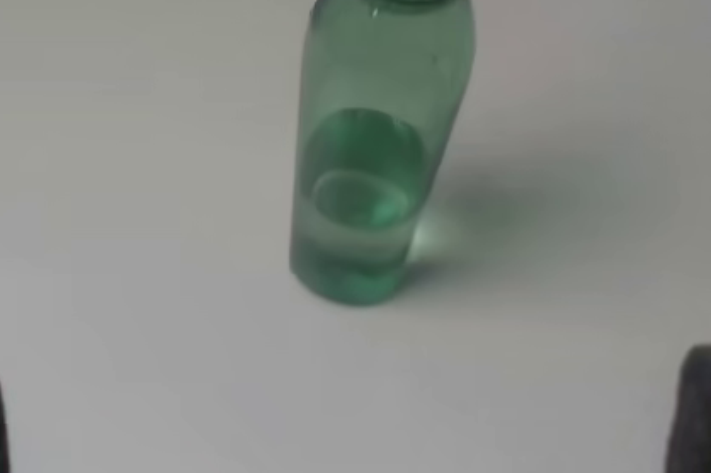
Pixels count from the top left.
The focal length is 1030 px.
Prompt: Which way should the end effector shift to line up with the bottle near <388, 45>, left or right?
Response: right

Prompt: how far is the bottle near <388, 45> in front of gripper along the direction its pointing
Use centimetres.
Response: 23.4

